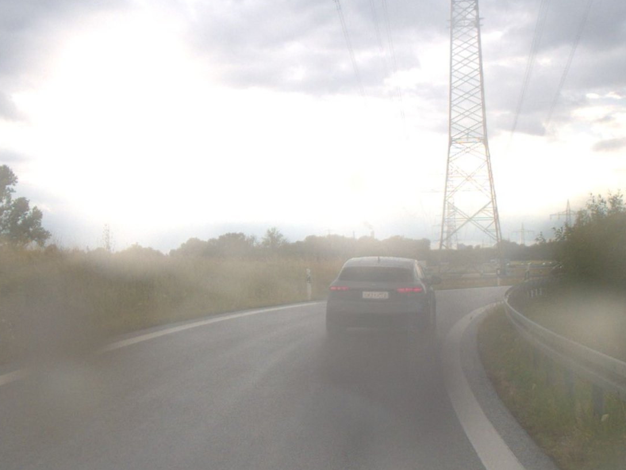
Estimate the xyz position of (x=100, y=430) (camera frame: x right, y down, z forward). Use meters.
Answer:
(-1.85, 1.62, 8.06)

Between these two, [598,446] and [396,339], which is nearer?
[598,446]

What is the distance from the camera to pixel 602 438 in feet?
24.4

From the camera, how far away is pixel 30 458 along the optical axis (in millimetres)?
6800

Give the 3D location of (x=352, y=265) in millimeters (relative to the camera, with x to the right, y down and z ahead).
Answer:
(611, 456, 14470)

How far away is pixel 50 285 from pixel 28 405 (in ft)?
52.0

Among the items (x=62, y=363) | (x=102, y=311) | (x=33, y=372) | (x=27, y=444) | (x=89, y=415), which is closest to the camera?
(x=27, y=444)

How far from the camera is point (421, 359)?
14254mm

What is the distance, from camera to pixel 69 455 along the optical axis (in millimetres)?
6887

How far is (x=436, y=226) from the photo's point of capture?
14399mm

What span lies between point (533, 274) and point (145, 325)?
50.7 ft

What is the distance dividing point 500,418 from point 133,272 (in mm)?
23280

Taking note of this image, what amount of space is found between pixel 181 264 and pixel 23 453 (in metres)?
29.5

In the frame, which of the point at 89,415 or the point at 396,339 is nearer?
the point at 89,415

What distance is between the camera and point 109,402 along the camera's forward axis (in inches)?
367

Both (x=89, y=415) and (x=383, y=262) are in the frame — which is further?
(x=383, y=262)

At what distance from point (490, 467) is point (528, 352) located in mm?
6942

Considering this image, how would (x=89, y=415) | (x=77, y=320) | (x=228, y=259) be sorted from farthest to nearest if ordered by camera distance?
(x=228, y=259) → (x=77, y=320) → (x=89, y=415)

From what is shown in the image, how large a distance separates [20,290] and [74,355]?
39.8 ft

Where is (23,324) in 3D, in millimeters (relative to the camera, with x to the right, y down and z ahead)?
(-6436, 1899, 20646)

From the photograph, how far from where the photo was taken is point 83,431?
7883 mm

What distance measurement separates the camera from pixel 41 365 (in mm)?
11992

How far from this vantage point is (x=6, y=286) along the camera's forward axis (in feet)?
80.5
